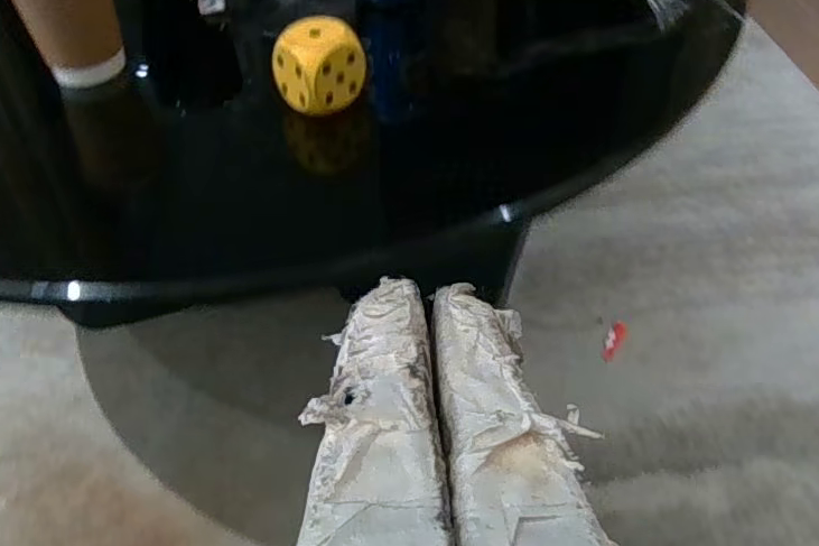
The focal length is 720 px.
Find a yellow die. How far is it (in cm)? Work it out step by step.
Pixel: (318, 58)
Edges: (319, 16), (319, 114)
Span in pixels = 114 − 16 = 98 px
Real span ≈ 6.7 cm
Distance from the camera = focal length × real span ÷ span in pixels = 720 × 6.7 ÷ 98 = 49.2 cm
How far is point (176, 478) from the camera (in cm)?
81.8
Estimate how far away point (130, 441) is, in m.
0.854
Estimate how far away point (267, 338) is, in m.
0.955
